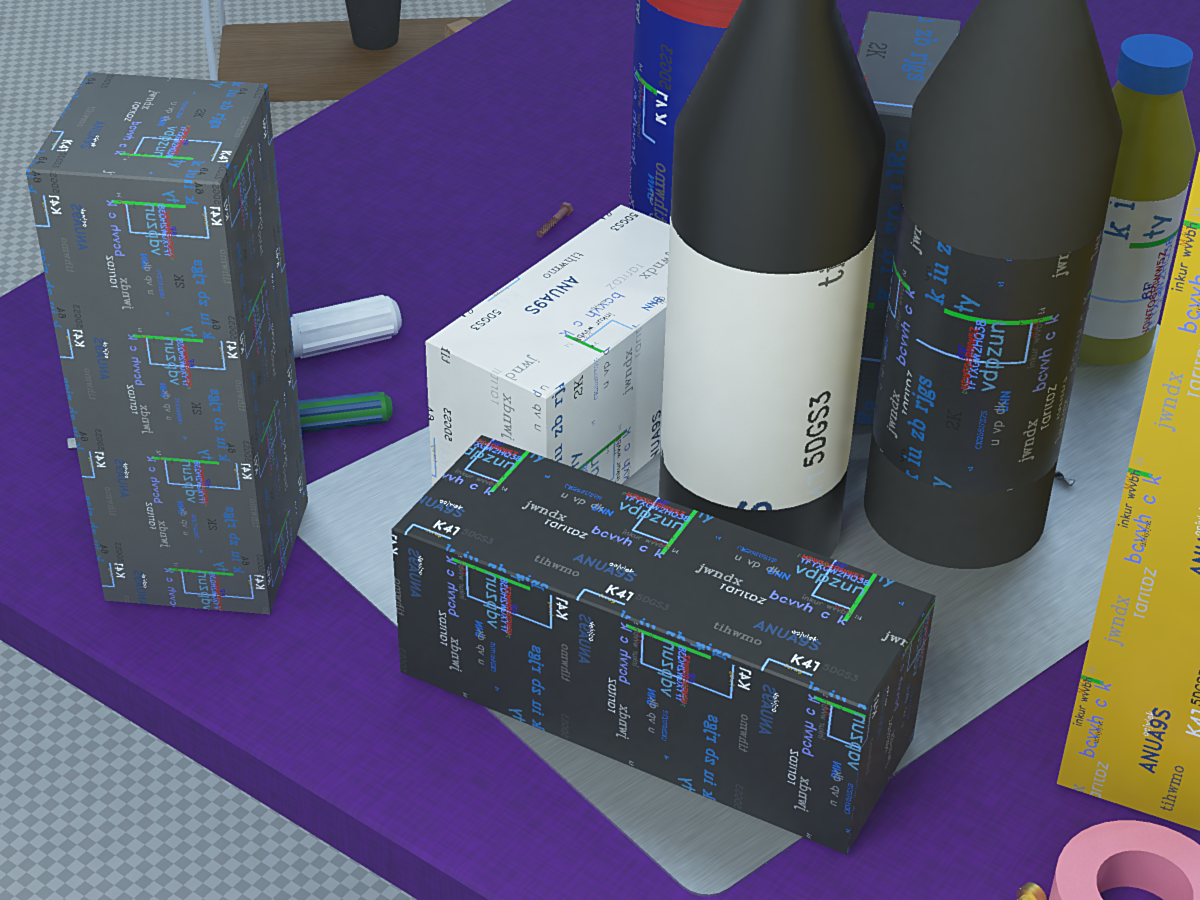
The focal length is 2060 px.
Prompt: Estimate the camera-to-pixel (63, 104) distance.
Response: ~251.5 cm.

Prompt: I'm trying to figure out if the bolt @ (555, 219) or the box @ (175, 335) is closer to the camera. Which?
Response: The box.

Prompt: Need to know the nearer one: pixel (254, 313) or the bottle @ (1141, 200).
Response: Pixel (254, 313).

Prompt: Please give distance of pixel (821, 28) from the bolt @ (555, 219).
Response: ~34.8 cm.

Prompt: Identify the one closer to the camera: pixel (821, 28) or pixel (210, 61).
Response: Pixel (821, 28).

